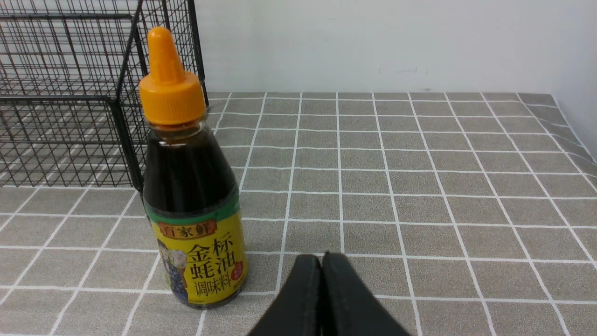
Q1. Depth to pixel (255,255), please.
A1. 34 cm

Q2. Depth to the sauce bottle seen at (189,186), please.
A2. 23 cm

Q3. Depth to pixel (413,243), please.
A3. 36 cm

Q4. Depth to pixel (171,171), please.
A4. 23 cm

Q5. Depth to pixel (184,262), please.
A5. 26 cm

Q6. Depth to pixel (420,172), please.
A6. 44 cm

